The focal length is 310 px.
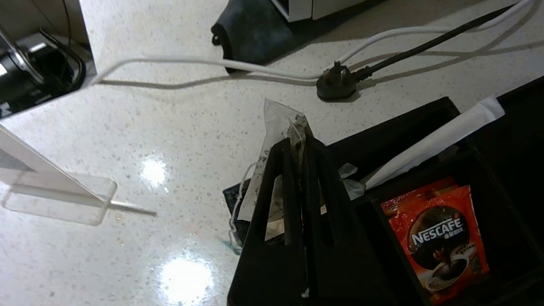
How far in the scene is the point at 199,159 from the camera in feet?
0.955

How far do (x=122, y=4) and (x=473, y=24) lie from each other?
433mm

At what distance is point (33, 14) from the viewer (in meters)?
1.173

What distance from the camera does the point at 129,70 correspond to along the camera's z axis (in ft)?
1.167

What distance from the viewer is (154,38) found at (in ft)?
1.258

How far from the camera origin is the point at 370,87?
0.331m

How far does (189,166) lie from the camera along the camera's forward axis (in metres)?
0.288

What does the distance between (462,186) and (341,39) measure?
0.226 meters

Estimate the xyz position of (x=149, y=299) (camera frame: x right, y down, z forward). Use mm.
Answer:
(-97, 116, 234)

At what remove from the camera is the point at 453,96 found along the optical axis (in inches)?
12.66

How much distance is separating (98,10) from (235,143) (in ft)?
0.986

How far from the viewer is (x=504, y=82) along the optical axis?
0.326m

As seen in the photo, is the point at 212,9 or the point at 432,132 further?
the point at 212,9

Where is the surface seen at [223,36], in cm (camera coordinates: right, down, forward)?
(-5.4, -12.6, 33.5)

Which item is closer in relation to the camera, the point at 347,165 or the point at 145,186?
the point at 347,165

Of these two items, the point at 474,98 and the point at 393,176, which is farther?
the point at 474,98

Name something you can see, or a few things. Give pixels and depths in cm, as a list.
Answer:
- tea bag [299,131]: 13.8 cm
- black compartment box [517,253]: 18.3 cm
- red coffee sachet [441,242]: 20.3 cm
- white paper stick [437,140]: 20.0 cm

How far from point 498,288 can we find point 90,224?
0.306 m
